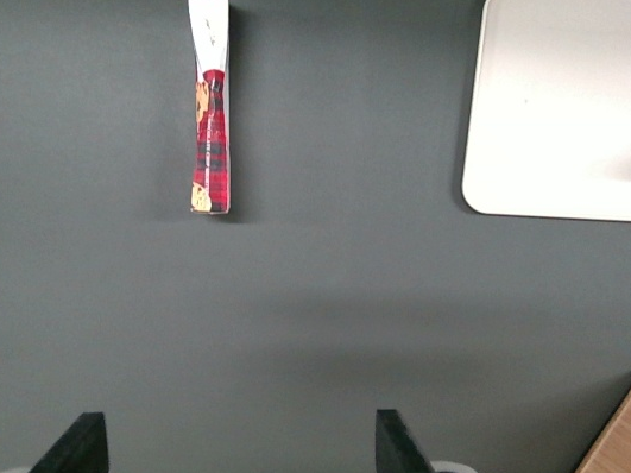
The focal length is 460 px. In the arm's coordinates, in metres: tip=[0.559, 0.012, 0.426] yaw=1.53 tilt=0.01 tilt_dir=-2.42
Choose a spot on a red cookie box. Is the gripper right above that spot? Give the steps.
Red cookie box: at (210, 98)
Spot straight below the gripper: (262, 254)
Offset right in the image ≈ -0.047 m
Offset up in the image ≈ 0.170 m
Image right, in the arm's axes = (cos(yaw), sin(yaw)) = (cos(1.53), sin(1.53)) = (0.041, 0.999)
Image up, in the arm's axes = (-sin(yaw), cos(yaw)) = (-0.999, 0.041)
Move = offset right × image right + offset up × image up = -0.047 × (0.041, 0.999) + 0.170 × (-0.999, 0.041) = (-0.172, -0.040) m
Target = tip + move = (0.559, 0.012) + (-0.172, -0.040) = (0.387, -0.028) m
Length of the move = √((-0.172)² + (-0.040)²) = 0.177 m
Lined up (within 0.02 m)? 0.177 ≥ 0.02, so no
